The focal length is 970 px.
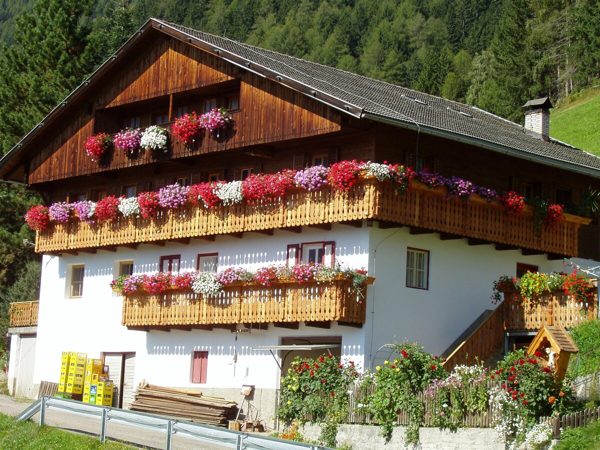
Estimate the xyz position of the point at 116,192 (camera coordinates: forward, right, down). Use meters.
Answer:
(32.59, -6.18, -1.08)

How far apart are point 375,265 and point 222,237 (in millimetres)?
5793

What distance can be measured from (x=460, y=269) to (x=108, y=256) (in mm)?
11935

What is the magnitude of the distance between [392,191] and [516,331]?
5.12 meters

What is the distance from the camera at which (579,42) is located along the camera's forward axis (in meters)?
73.0

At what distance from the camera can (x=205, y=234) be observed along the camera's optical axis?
27641 mm

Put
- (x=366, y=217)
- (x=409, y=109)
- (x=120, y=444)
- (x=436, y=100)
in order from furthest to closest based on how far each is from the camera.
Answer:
(x=436, y=100) → (x=409, y=109) → (x=366, y=217) → (x=120, y=444)

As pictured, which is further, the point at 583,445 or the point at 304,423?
the point at 304,423

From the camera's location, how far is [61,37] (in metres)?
48.0

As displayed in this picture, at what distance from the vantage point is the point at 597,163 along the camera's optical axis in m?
31.9

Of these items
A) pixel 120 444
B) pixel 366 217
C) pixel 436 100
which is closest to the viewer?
pixel 120 444

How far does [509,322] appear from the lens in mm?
25469

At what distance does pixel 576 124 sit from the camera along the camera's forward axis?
5853cm

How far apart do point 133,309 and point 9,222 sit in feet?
78.6

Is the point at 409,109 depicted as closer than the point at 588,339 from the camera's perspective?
No

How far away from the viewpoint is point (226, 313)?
86.7ft

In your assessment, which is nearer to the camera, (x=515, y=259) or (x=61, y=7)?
(x=515, y=259)

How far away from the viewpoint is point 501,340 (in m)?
25.6

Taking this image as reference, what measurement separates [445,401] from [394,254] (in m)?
6.47

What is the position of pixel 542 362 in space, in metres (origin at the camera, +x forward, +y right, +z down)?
(19.34, 4.85, 2.74)

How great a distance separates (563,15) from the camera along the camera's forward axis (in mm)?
77625

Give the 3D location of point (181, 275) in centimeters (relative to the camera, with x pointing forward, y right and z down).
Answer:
(2753, -336, 143)

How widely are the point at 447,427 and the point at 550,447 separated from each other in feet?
8.64
